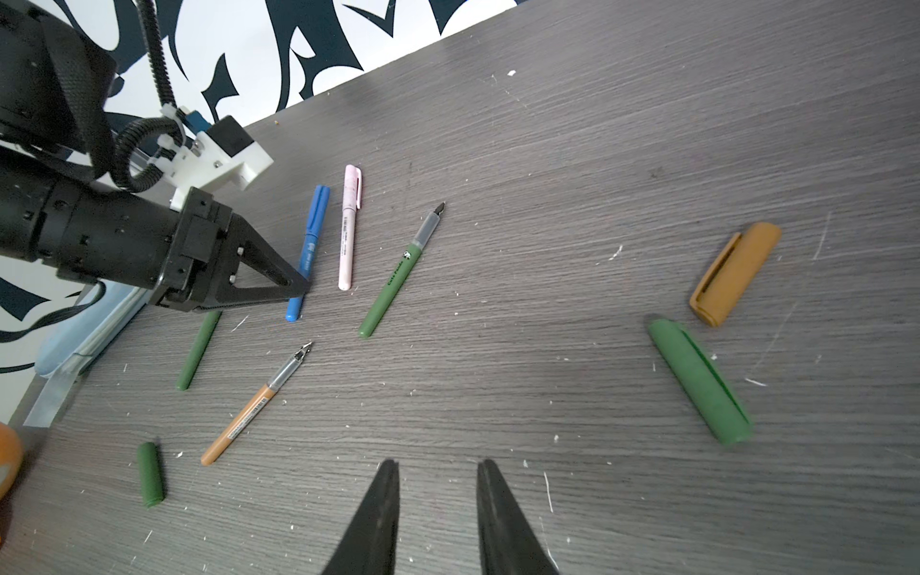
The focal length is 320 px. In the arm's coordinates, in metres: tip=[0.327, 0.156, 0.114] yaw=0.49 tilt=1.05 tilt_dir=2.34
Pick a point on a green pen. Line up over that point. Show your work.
Green pen: pixel (413, 250)
Spot straight below the gripper: (525, 481)
Offset right in the picture ≈ -0.070 m
Offset up in the picture ≈ 0.153 m
Picture right, in the arm's axes = (cos(yaw), sin(yaw)) = (cos(0.49), sin(0.49)) = (0.882, 0.471)
Picture up, in the arm's axes = (-sin(yaw), cos(yaw)) = (-0.471, 0.882)
Move = offset right · picture right + offset up · picture up = -0.070 · (0.882, 0.471) + 0.153 · (-0.471, 0.882) = (-0.134, 0.102) m
New position = tip + move = (0.327, 0.156) + (-0.134, 0.102) = (0.193, 0.258) m
Length of the move = √((-0.134)² + 0.102²) = 0.168 m
Lined up to begin with (within 0.02 m)? 0.168 ≥ 0.02, so no
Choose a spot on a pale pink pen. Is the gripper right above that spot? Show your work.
Pale pink pen: pixel (352, 174)
Spot straight below the gripper: (525, 481)
Offset right in the picture ≈ -0.147 m
Offset up in the picture ≈ 0.263 m
Picture right, in the arm's axes = (cos(yaw), sin(yaw)) = (cos(0.49), sin(0.49)) = (0.882, 0.471)
Picture up, in the arm's axes = (-sin(yaw), cos(yaw)) = (-0.471, 0.882)
Move = offset right · picture right + offset up · picture up = -0.147 · (0.882, 0.471) + 0.263 · (-0.471, 0.882) = (-0.254, 0.163) m
New position = tip + move = (0.327, 0.156) + (-0.254, 0.163) = (0.073, 0.319) m
Length of the move = √((-0.254)² + 0.163²) = 0.302 m
Lined up (within 0.02 m)? 0.302 ≥ 0.02, so no
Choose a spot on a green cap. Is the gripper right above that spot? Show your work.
Green cap: pixel (704, 384)
Spot straight below the gripper: (525, 481)
Offset right in the picture ≈ 0.091 m
Offset up in the picture ≈ 0.037 m
Picture right, in the arm's axes = (cos(yaw), sin(yaw)) = (cos(0.49), sin(0.49)) = (0.882, 0.471)
Picture up, in the arm's axes = (-sin(yaw), cos(yaw)) = (-0.471, 0.882)
Move = offset right · picture right + offset up · picture up = 0.091 · (0.882, 0.471) + 0.037 · (-0.471, 0.882) = (0.063, 0.075) m
New position = tip + move = (0.327, 0.156) + (0.063, 0.075) = (0.390, 0.231) m
Length of the move = √(0.063² + 0.075²) = 0.098 m
Lined up (within 0.02 m)? 0.098 ≥ 0.02, so no
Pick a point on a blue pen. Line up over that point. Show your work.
Blue pen: pixel (321, 196)
Spot straight below the gripper: (525, 481)
Offset right in the picture ≈ -0.188 m
Offset up in the picture ≈ 0.251 m
Picture right, in the arm's axes = (cos(yaw), sin(yaw)) = (cos(0.49), sin(0.49)) = (0.882, 0.471)
Picture up, in the arm's axes = (-sin(yaw), cos(yaw)) = (-0.471, 0.882)
Move = offset right · picture right + offset up · picture up = -0.188 · (0.882, 0.471) + 0.251 · (-0.471, 0.882) = (-0.284, 0.133) m
New position = tip + move = (0.327, 0.156) + (-0.284, 0.133) = (0.043, 0.289) m
Length of the move = √((-0.284)² + 0.133²) = 0.314 m
Lined up to begin with (within 0.02 m)? 0.314 ≥ 0.02, so no
